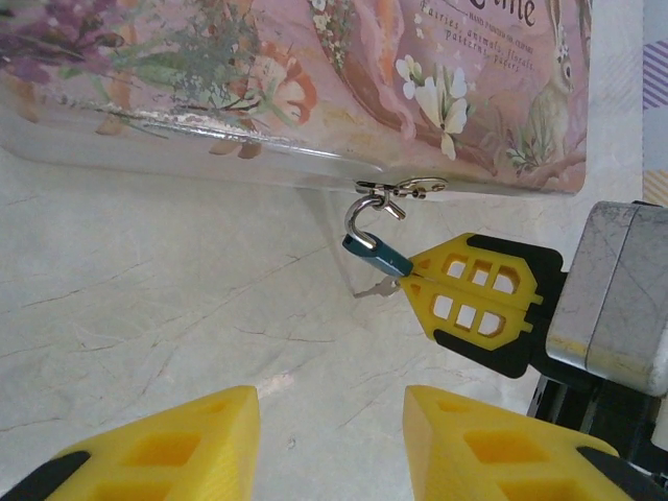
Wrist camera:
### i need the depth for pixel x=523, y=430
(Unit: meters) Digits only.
0.069

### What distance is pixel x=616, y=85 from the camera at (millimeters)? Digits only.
475

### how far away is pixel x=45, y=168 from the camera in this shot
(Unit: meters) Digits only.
0.138

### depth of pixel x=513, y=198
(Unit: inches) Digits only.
13.2

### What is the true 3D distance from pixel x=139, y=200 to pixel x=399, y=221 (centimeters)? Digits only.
14.9

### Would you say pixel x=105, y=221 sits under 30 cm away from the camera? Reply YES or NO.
YES.

